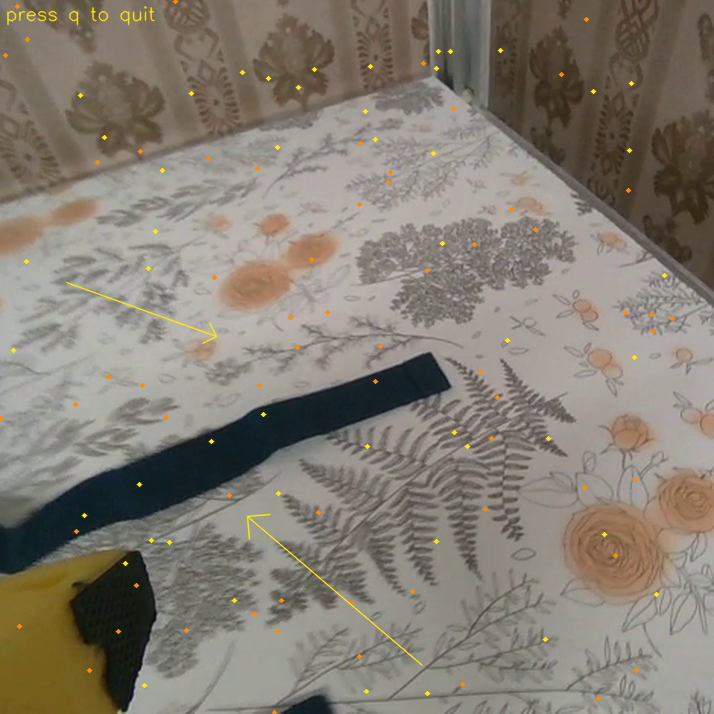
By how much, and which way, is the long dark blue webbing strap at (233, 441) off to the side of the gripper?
About 92 mm to the left, I think.

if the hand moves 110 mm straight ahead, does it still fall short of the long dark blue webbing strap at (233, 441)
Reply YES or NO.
YES

